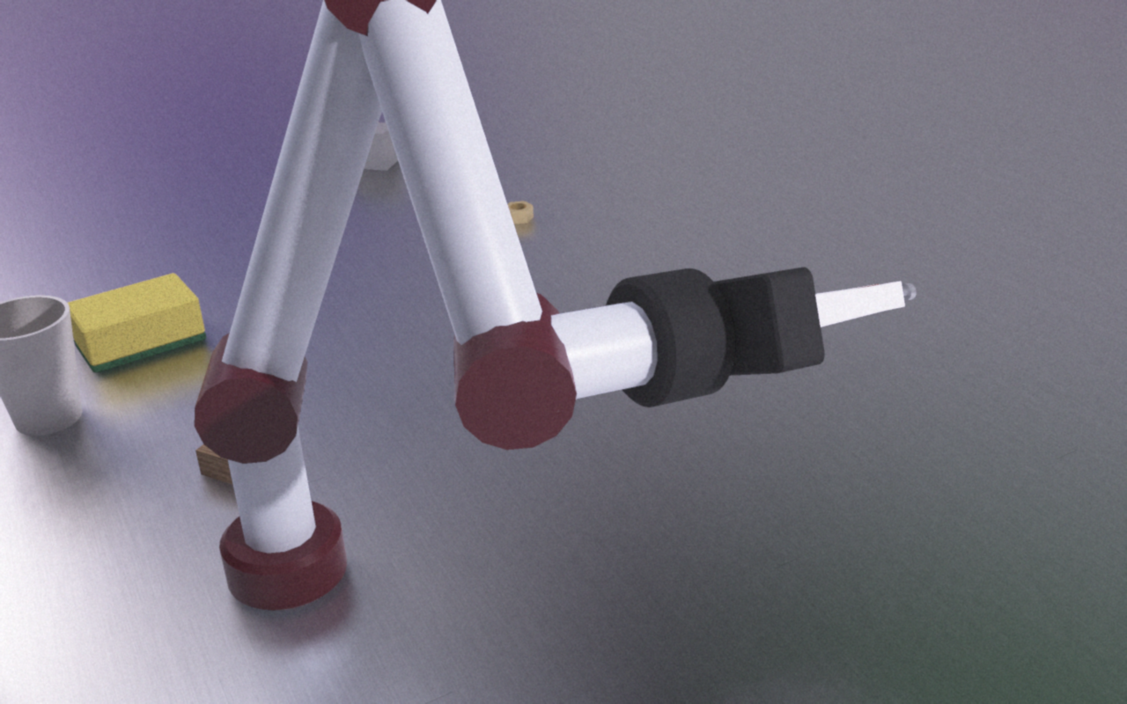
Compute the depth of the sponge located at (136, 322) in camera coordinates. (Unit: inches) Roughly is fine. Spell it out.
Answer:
Forty inches.
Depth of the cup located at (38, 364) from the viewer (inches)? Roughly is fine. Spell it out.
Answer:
Thirty-five inches.
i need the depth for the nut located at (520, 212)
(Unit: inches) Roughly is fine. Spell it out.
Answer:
Forty-eight inches.
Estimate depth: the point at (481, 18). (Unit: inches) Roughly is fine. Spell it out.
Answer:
Seventy-six inches.
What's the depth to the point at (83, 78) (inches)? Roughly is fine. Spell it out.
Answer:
Sixty-eight inches.
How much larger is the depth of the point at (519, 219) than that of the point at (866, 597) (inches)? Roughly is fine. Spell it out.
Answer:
Twenty inches.
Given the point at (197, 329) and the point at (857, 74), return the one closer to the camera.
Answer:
The point at (197, 329).
